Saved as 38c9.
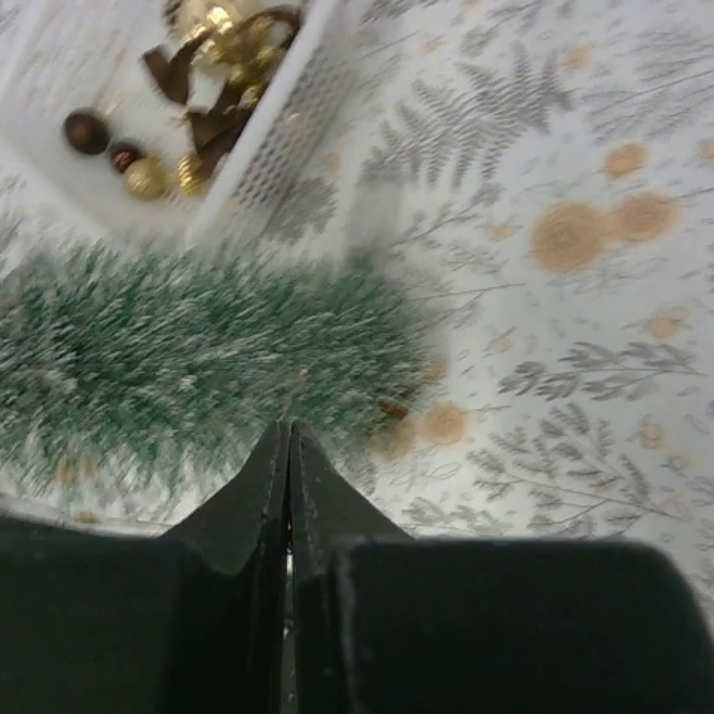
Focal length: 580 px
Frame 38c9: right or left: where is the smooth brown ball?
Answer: left
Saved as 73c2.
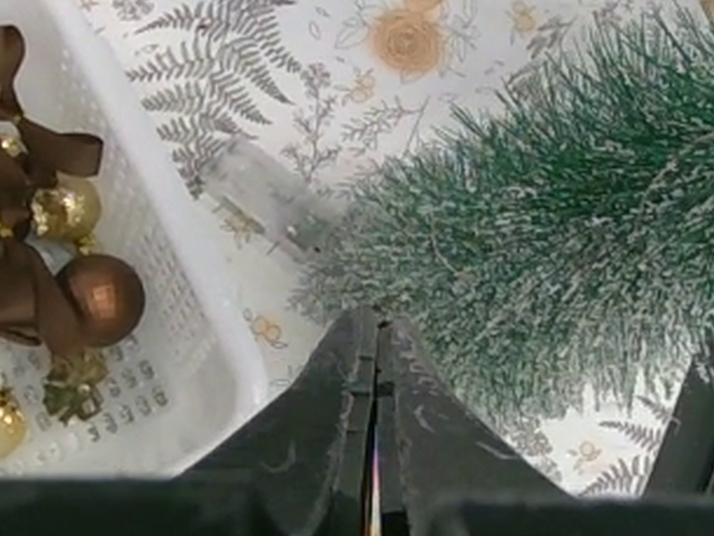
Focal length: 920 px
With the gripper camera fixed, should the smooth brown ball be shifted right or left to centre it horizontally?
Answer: right
